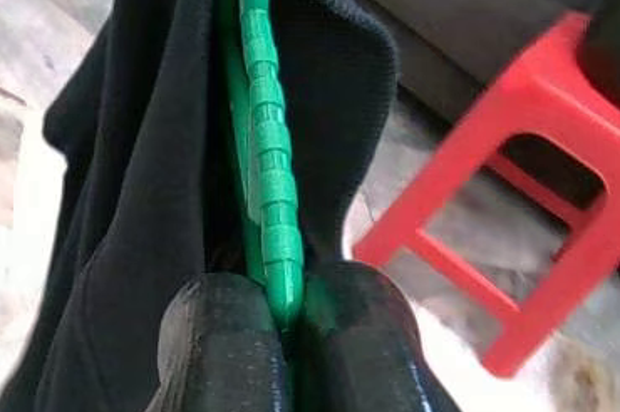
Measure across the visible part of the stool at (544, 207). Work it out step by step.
Physical size ~ 29.6 cm
Edge pixels: (457, 125), (611, 270)
Size in the image = sqrt((611 - 457)**2 + (270 - 125)**2) = 212 px
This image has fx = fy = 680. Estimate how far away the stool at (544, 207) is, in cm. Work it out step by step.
Depth = focal length * physical size / size in the image = 680 * 29.6 / 212 = 94.9 cm
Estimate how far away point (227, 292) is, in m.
0.082
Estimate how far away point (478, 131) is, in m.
0.974
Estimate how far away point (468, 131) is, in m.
0.986
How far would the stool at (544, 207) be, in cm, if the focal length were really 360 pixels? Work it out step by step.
Depth = focal length * physical size / size in the image = 360 * 29.6 / 212 = 50.3 cm
